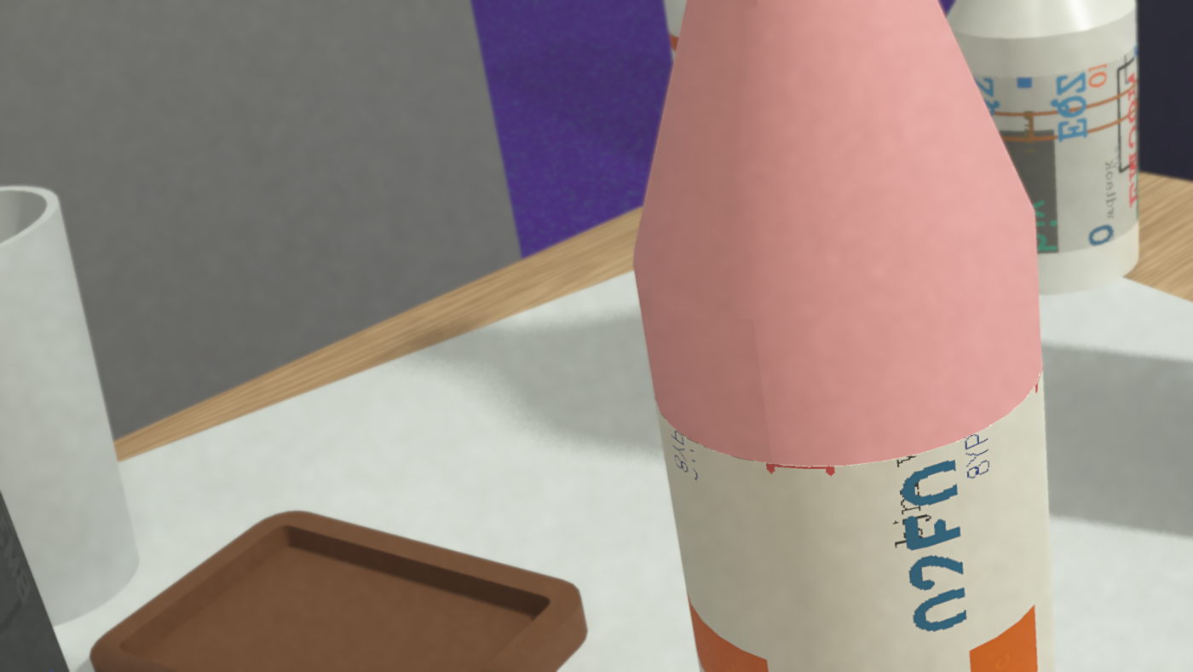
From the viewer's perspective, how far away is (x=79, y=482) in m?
0.415

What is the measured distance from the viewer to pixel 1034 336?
0.731ft

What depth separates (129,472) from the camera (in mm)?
502

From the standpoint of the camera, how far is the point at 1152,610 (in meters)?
0.354

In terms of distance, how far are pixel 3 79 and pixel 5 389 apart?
17.93 inches

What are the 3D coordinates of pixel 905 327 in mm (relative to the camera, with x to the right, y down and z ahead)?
(41, -1, 205)

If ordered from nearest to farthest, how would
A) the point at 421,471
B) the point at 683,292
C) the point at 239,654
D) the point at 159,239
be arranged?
the point at 683,292
the point at 239,654
the point at 421,471
the point at 159,239

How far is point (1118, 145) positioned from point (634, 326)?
0.172 metres

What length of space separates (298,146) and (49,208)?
511 mm

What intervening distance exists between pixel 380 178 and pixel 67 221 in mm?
195

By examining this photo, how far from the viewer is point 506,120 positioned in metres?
3.278

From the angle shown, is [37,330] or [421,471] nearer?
[37,330]

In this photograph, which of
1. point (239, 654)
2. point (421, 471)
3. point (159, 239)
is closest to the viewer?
point (239, 654)

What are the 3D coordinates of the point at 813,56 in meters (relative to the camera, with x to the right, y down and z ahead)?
(0.028, -0.037, 0.200)

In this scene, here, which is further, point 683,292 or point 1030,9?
point 1030,9

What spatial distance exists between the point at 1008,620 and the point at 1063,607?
13.8 cm

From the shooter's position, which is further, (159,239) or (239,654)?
(159,239)

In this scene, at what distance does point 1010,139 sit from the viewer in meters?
0.490

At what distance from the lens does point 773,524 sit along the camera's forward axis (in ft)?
0.728

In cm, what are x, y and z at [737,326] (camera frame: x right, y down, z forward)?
(1.9, -0.1, 20.9)

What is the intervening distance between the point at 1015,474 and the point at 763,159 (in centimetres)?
6.2

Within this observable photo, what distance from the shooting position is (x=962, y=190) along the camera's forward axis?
8.13 inches

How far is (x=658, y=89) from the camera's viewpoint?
10.845 ft
